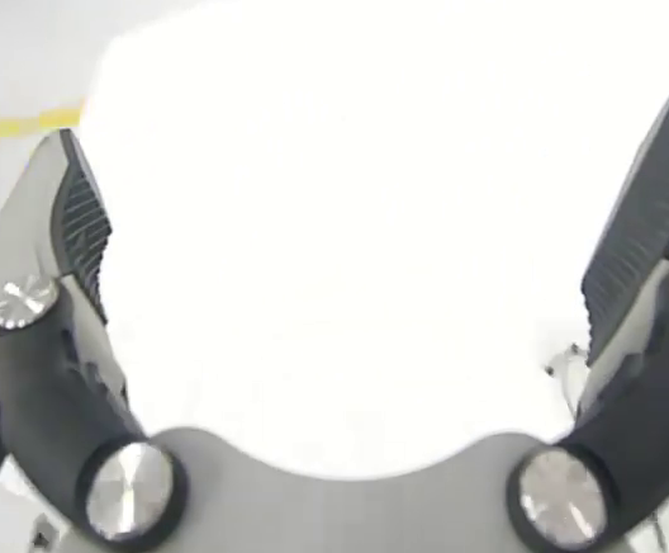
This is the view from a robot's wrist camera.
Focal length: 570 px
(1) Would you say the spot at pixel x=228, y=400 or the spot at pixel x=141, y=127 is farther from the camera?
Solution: the spot at pixel x=141, y=127
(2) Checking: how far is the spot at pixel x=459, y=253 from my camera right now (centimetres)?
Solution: around 44.2 cm
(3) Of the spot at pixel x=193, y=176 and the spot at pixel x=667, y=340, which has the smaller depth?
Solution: the spot at pixel x=667, y=340
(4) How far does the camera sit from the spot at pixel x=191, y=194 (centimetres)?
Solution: around 66.5 cm
